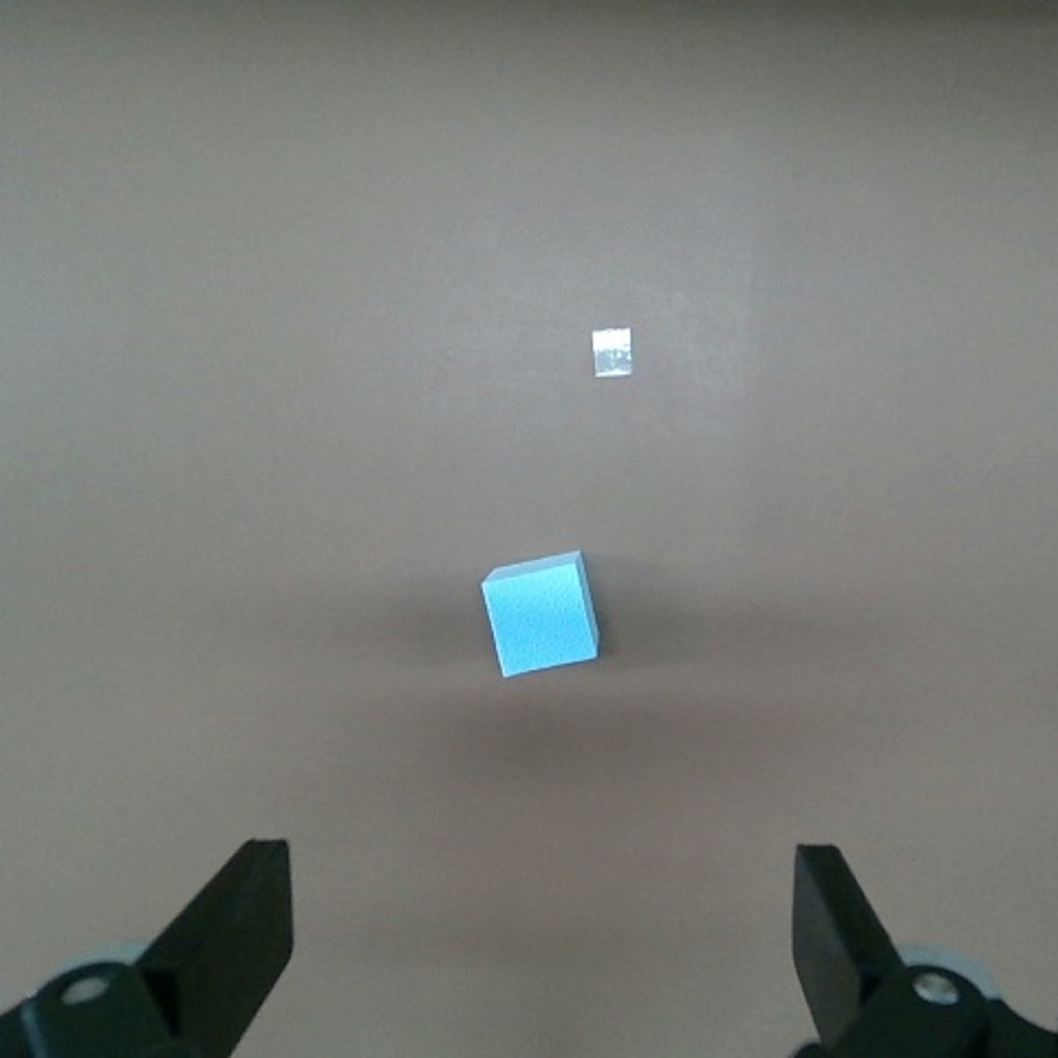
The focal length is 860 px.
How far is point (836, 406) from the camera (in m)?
0.559
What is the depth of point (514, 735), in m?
0.594
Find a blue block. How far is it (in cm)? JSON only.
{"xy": [536, 600], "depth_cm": 52.4}
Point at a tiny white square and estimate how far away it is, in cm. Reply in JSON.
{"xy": [609, 342], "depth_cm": 55.6}
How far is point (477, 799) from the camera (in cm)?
60.1
